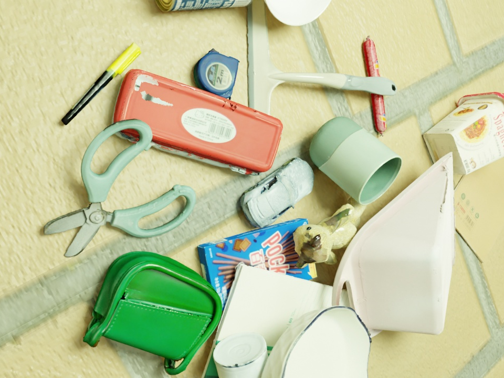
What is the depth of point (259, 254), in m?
0.624
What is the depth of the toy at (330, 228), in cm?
66.0
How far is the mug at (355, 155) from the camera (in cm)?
66.9
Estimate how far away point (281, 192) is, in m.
0.631
